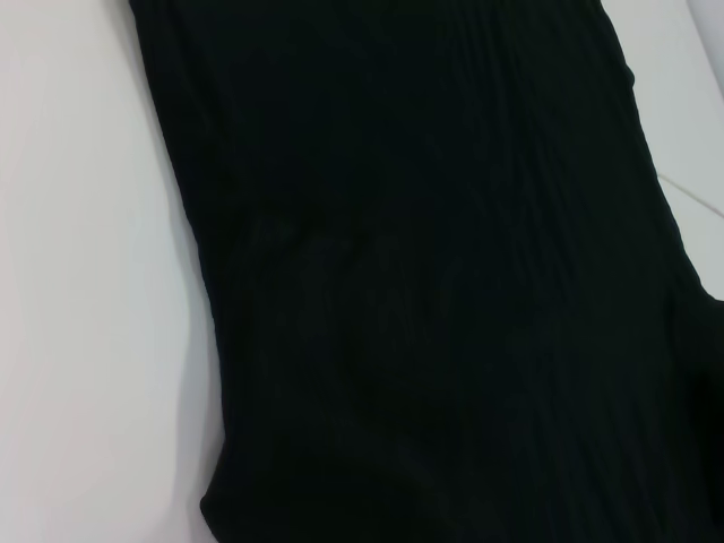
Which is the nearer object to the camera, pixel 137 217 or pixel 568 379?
pixel 137 217

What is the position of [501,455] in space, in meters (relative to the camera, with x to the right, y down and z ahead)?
(0.067, 0.081, 0.313)

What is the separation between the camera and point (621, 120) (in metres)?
0.577

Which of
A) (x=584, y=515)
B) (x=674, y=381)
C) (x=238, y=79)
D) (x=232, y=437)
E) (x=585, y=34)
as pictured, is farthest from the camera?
(x=585, y=34)

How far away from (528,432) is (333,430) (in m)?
0.131

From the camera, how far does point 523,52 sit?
499mm

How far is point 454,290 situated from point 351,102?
0.337 feet

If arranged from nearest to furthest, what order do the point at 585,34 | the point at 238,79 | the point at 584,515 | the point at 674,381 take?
the point at 238,79
the point at 584,515
the point at 674,381
the point at 585,34

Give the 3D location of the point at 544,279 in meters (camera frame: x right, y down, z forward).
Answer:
(0.110, 0.003, 0.398)

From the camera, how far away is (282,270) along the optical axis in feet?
0.837

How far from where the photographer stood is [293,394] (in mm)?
236

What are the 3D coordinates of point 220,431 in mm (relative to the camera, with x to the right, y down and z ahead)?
(-43, 50, 220)

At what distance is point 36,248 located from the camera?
20.0 centimetres

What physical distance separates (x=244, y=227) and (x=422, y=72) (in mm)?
184

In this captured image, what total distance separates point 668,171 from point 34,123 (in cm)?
59.4

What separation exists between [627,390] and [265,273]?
0.269 metres

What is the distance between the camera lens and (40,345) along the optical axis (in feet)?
0.626

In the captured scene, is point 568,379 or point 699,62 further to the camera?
point 699,62

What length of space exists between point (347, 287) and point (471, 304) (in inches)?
3.42

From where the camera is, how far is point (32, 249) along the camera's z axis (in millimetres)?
199

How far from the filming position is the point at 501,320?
35.3 centimetres

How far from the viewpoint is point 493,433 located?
31.4cm

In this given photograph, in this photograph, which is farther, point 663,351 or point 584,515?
point 663,351
